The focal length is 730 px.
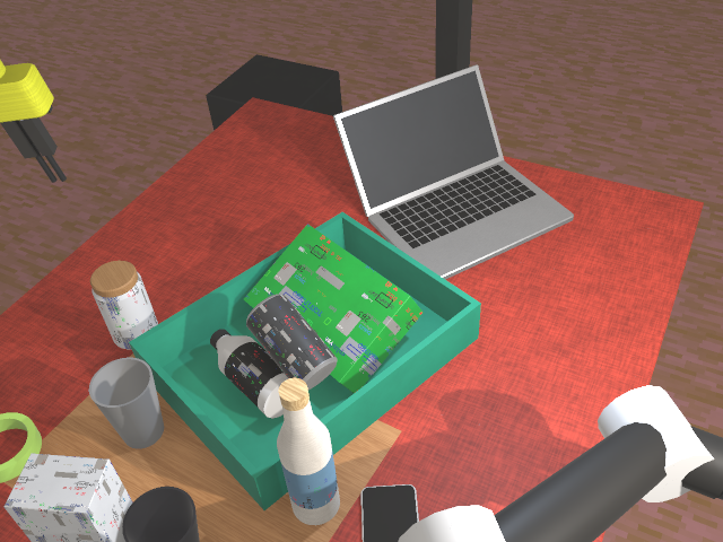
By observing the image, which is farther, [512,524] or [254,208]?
[254,208]

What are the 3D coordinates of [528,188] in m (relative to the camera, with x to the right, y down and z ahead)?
(0.302, -0.151, 1.323)

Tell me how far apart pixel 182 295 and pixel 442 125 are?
55.3 centimetres

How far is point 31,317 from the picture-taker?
1176 mm

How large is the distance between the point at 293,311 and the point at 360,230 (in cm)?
25.2

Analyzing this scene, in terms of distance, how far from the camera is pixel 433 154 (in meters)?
1.33

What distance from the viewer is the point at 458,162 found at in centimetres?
135.3

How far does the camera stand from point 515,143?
283.6 cm

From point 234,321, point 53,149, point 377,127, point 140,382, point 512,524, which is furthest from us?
point 377,127

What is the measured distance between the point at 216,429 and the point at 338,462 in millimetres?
165

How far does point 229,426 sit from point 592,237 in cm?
67.5

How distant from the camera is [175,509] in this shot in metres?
0.86

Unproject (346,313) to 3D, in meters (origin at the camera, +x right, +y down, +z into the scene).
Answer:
(-0.021, 0.059, 1.017)

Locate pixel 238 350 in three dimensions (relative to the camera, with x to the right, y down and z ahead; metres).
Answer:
(-0.170, 0.110, 1.011)

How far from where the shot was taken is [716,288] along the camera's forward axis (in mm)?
2217

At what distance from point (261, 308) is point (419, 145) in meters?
0.51

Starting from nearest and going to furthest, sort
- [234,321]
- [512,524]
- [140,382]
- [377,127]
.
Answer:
1. [512,524]
2. [140,382]
3. [234,321]
4. [377,127]

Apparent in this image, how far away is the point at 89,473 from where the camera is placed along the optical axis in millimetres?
774

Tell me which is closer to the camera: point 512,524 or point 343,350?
point 512,524

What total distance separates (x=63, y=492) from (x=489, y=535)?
1.520ft

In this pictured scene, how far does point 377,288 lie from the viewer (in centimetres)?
101.5

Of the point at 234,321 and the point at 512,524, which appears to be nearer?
the point at 512,524

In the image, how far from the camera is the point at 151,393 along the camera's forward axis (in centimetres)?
93.2
